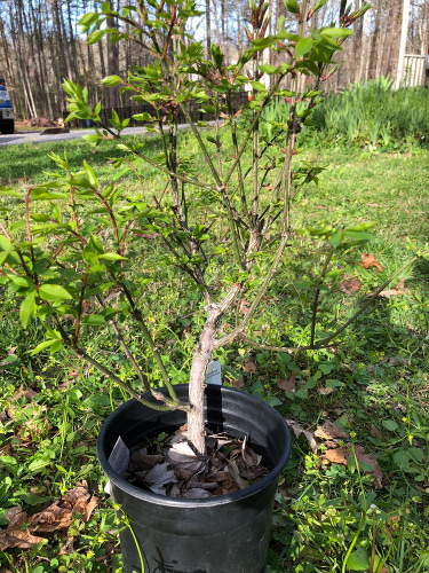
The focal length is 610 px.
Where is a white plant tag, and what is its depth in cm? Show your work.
Location: (119, 456)
Edges: (119, 436), (119, 475)
Apparent span = 475 - 436 = 39 px
Actual span ≈ 6.3 cm
Depth = focal length * actual span / apparent span = 610 * 6.3 / 39 = 98.5 cm
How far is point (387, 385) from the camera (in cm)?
145.3
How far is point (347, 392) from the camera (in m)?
1.44
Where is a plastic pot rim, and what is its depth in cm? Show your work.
Location: (198, 501)
Edges: (106, 473), (287, 457)
Apparent span = sqrt((287 - 106)^2 + (473 - 457)^2) = 182 px
Actual span ≈ 25.4 cm
Depth = focal length * actual span / apparent span = 610 * 25.4 / 182 = 85.1 cm
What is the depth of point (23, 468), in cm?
118.9
